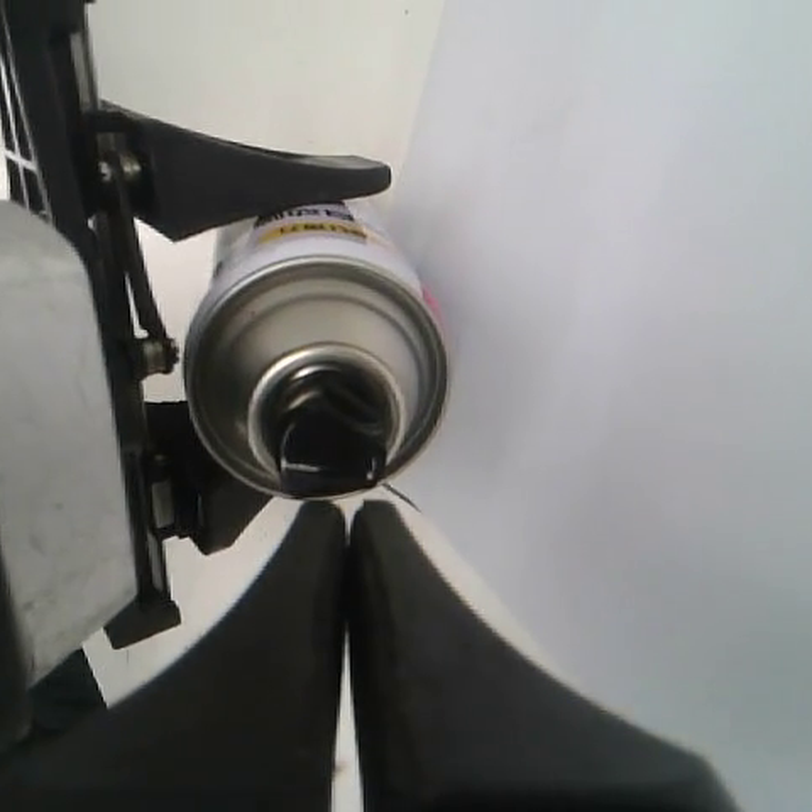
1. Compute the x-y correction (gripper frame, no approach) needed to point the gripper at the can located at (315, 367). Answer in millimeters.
5 to the left, 22 up
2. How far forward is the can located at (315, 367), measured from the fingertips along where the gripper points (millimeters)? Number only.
39
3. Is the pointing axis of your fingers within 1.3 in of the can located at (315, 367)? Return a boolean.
true
